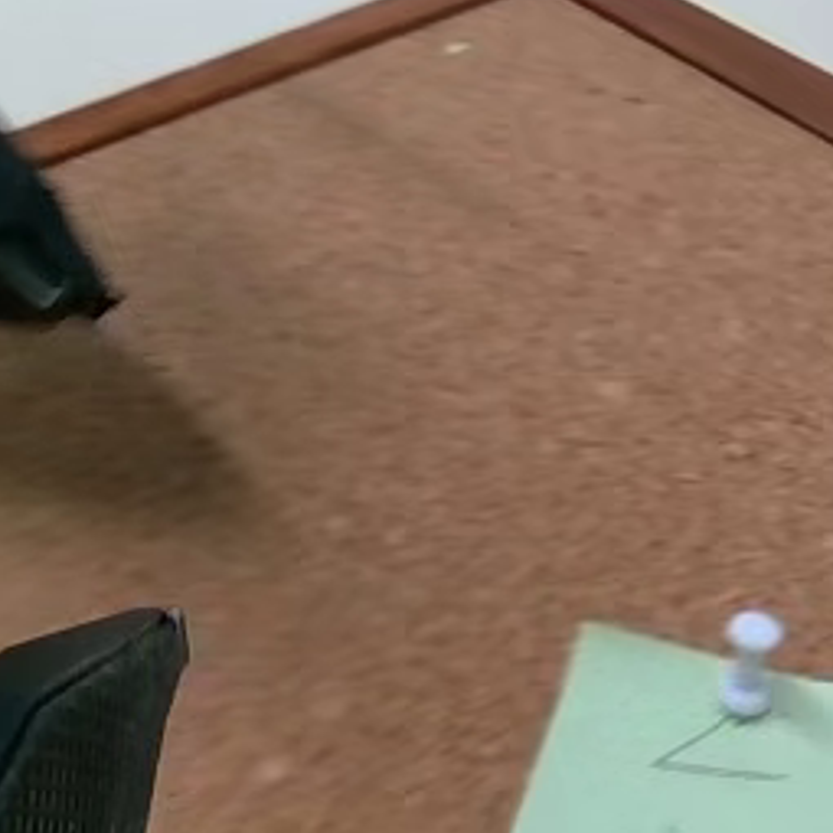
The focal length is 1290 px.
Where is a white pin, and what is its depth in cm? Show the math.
Pixel: (752, 635)
Endpoints: (745, 717), (756, 614)
Apparent span = sqrt((756 - 745)^2 + (717 - 614)^2) = 104 px
Real span: about 1.4 cm
Depth = focal length * real span / apparent span = 1290 * 1.4 / 104 = 17.4 cm
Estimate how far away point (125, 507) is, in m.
0.206
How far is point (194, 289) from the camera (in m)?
0.248
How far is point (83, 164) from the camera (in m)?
0.285
